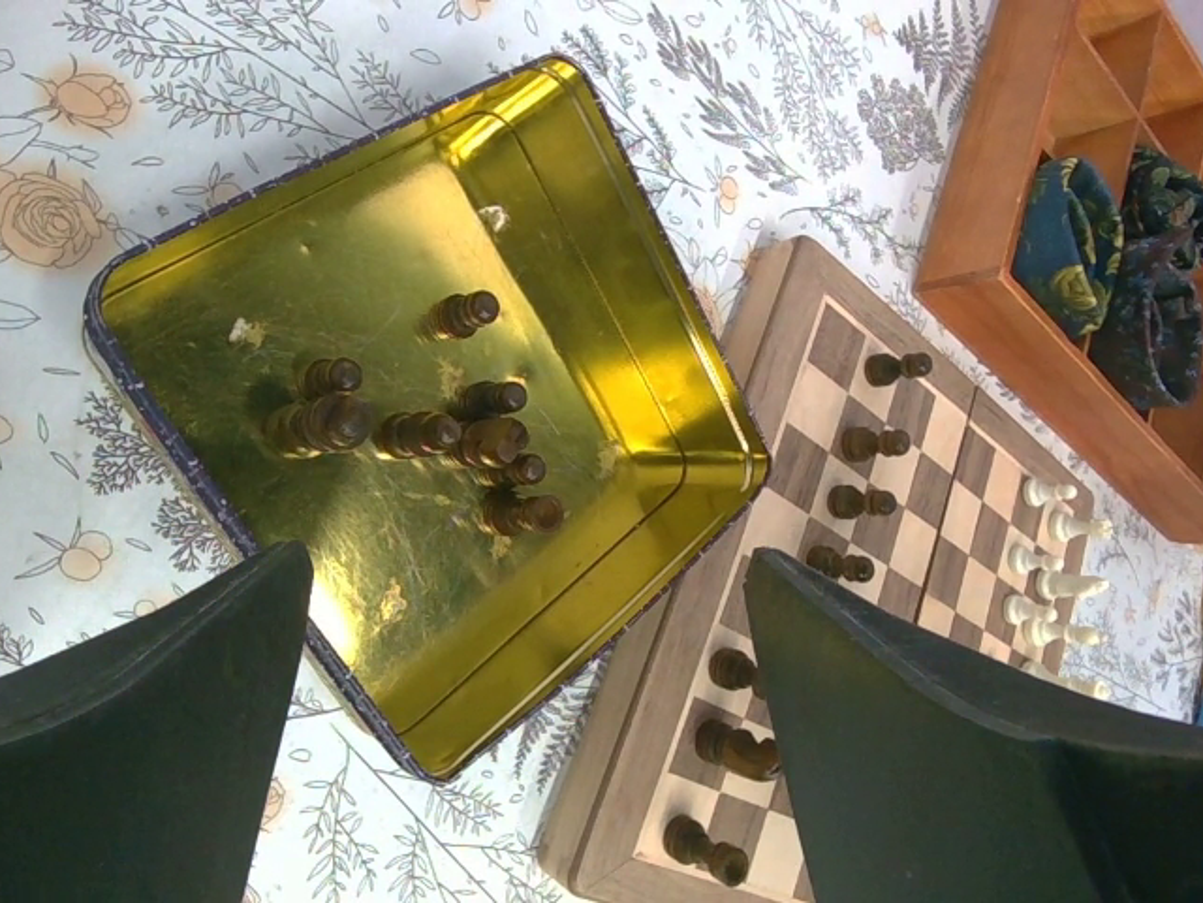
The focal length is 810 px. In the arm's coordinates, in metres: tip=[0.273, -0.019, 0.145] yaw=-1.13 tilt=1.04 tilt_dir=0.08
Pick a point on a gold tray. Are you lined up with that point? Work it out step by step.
Gold tray: pixel (487, 198)
Spot straight below the gripper: (325, 538)
Error right in the picture: about 0.056 m
Error up in the picture: about 0.124 m
Picture right, in the arm's axes = (cos(yaw), sin(yaw)) = (cos(-1.13), sin(-1.13)) = (0.427, -0.904)
Picture up, in the arm's axes = (-sin(yaw), cos(yaw)) = (0.904, 0.427)
Move = error right * picture right + error up * picture up = 0.056 * (0.427, -0.904) + 0.124 * (0.904, 0.427) = (0.136, 0.002) m
New position = tip + move = (0.273, -0.019) + (0.136, 0.002) = (0.409, -0.017) m
Length of the move = sqrt(0.136^2 + 0.002^2) = 0.136 m
Lined up (within 0.02 m)? 0.136 >= 0.02, so no
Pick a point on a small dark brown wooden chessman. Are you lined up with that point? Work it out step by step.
Small dark brown wooden chessman: pixel (890, 367)
Spot straight below the gripper: (325, 538)
Error right in the picture: about 0.247 m
Error up in the picture: about 0.075 m
Picture right, in the arm's axes = (cos(yaw), sin(yaw)) = (cos(-1.13), sin(-1.13)) = (0.427, -0.904)
Picture up, in the arm's axes = (-sin(yaw), cos(yaw)) = (0.904, 0.427)
Move = error right * picture right + error up * picture up = 0.247 * (0.427, -0.904) + 0.075 * (0.904, 0.427) = (0.173, -0.191) m
New position = tip + move = (0.273, -0.019) + (0.173, -0.191) = (0.446, -0.210) m
Length of the move = sqrt(0.173^2 + (-0.191)^2) = 0.258 m
Lined up (within 0.02 m)? 0.258 >= 0.02, so no
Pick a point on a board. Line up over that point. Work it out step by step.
Board: pixel (812, 320)
Spot straight below the gripper: (325, 538)
Error right in the picture: about 0.209 m
Error up in the picture: about 0.094 m
Picture right, in the arm's axes = (cos(yaw), sin(yaw)) = (cos(-1.13), sin(-1.13)) = (0.427, -0.904)
Picture up, in the arm's axes = (-sin(yaw), cos(yaw)) = (0.904, 0.427)
Move = error right * picture right + error up * picture up = 0.209 * (0.427, -0.904) + 0.094 * (0.904, 0.427) = (0.174, -0.149) m
New position = tip + move = (0.273, -0.019) + (0.174, -0.149) = (0.447, -0.168) m
Length of the move = sqrt(0.174^2 + (-0.149)^2) = 0.229 m
Lined up to begin with (within 0.02 m)? 0.229 >= 0.02, so no
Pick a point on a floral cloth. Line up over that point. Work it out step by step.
Floral cloth: pixel (1068, 249)
Spot straight below the gripper: (325, 538)
Error right in the picture: about 0.342 m
Error up in the picture: about 0.137 m
Picture right, in the arm's axes = (cos(yaw), sin(yaw)) = (cos(-1.13), sin(-1.13)) = (0.427, -0.904)
Picture up, in the arm's axes = (-sin(yaw), cos(yaw)) = (0.904, 0.427)
Move = error right * picture right + error up * picture up = 0.342 * (0.427, -0.904) + 0.137 * (0.904, 0.427) = (0.270, -0.251) m
New position = tip + move = (0.273, -0.019) + (0.270, -0.251) = (0.543, -0.270) m
Length of the move = sqrt(0.270^2 + (-0.251)^2) = 0.369 m
Lined up to begin with (within 0.02 m)? 0.369 >= 0.02, so no
